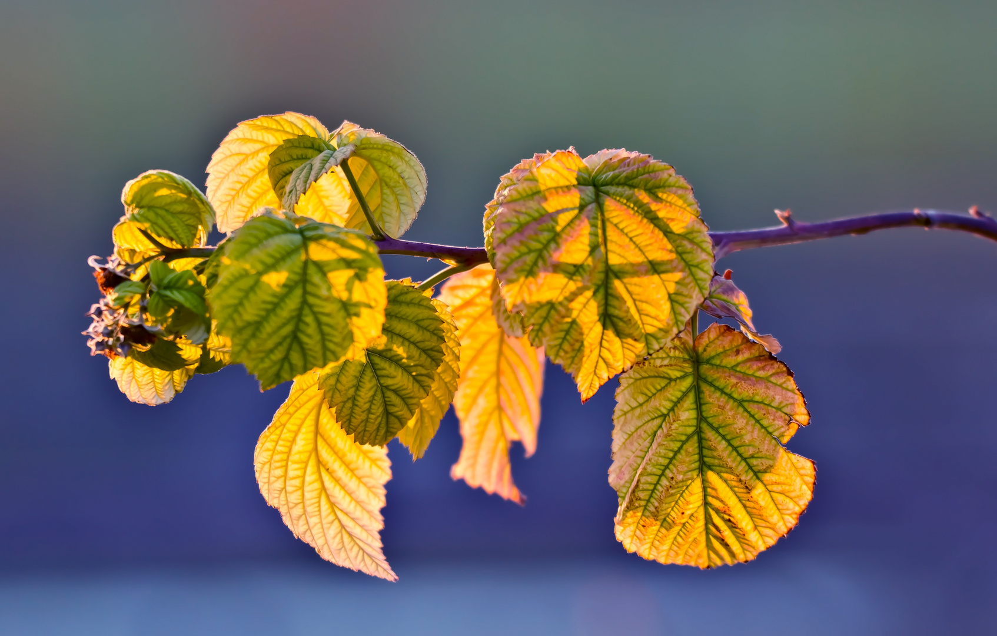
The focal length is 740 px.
Q: From the camera's point of view, which is nearer: the withered bud cluster at [112, 317] or the small green leaflet at [707, 450]?
A: Of the two, the withered bud cluster at [112, 317] and the small green leaflet at [707, 450], the one nearest the camera is the withered bud cluster.
Q: depth from camera for the leaf petiole at [362, 201]
A: The camera is separated from the leaf petiole at [362, 201] by 196 millimetres.
Q: Is the green leaf at [599, 256] more distant from the camera than 400 millimetres? (yes/no)
A: No
Q: The small green leaflet at [707, 450] is how far from the green leaf at [599, 256]?
A: The small green leaflet at [707, 450] lies at a distance from the green leaf at [599, 256] of about 66 millimetres.
Q: From this vantage point, how far off is the spot at [757, 427]?
A: In camera coordinates, the spot at [757, 427] has a depth of 193 millimetres.
Q: How far do you reckon the leaf petiole at [362, 201] is from the spot at [568, 194]?
A: The segment joining the leaf petiole at [362, 201] and the spot at [568, 194] has a length of 56 millimetres.
